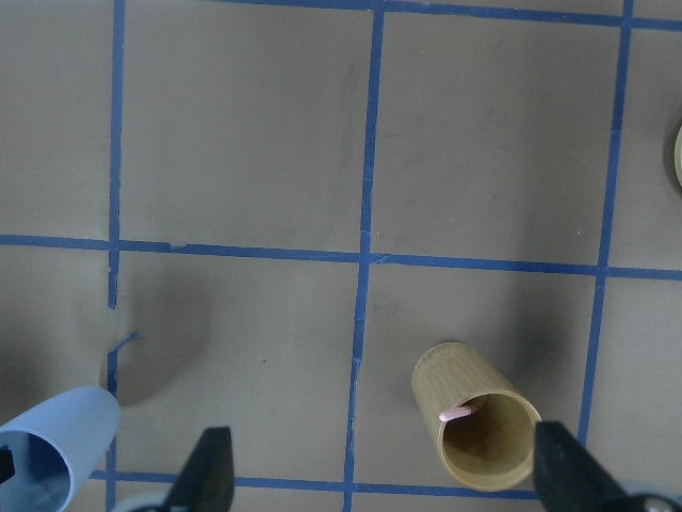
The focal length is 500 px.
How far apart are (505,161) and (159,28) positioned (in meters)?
0.35

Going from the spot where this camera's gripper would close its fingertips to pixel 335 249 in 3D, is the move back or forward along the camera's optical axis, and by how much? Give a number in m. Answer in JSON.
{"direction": "forward", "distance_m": 0.329}

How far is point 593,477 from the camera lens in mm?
113

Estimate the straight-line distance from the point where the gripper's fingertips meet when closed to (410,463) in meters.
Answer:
0.39

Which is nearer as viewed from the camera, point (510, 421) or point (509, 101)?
point (510, 421)

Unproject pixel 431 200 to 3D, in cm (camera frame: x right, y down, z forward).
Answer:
(8.6, -5.5, 48.5)

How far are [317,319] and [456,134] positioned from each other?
8.91 inches

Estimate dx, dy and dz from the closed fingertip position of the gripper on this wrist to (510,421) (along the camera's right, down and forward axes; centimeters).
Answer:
(13.6, 8.8, 27.6)

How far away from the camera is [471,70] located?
0.47 meters

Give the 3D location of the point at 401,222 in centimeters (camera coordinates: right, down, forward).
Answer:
(5.7, -3.3, 48.7)

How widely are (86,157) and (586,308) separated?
0.51 m

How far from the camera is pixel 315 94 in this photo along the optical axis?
47.3cm

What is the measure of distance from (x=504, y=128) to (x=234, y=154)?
0.857 ft

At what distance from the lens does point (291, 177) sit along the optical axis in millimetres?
481

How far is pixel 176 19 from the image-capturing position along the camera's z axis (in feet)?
1.52

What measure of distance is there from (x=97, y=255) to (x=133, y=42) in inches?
8.14

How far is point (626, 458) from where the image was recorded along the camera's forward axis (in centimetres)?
51.5

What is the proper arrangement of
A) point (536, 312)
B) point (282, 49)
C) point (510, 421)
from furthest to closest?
point (536, 312), point (282, 49), point (510, 421)

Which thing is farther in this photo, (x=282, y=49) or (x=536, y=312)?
(x=536, y=312)

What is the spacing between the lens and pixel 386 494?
1.694 ft

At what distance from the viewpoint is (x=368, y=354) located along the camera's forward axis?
19.70 inches

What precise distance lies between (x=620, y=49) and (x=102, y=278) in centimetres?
54.9

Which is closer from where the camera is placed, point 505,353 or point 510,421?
point 510,421

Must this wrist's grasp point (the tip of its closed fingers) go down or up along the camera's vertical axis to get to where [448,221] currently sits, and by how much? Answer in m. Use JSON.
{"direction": "up", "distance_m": 0.092}

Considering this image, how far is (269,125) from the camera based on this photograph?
475 mm

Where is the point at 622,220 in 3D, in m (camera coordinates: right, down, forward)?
(0.276, -0.035, 0.489)

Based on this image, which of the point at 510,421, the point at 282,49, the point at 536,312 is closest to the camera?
the point at 510,421
